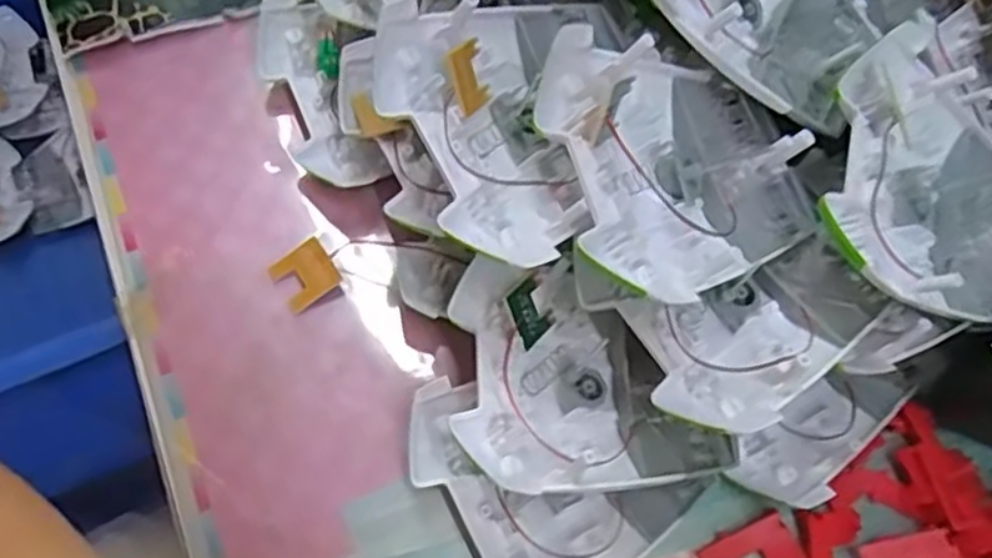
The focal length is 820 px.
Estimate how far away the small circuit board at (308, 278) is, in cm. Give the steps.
Edge pixels: (272, 280), (324, 246)
Actual size ≈ 2.7 cm
Apparent size = sqrt((324 - 272)^2 + (280 - 246)^2) = 62 px
Distance = focal length * actual size / apparent size = 820 * 2.7 / 62 = 35.7 cm
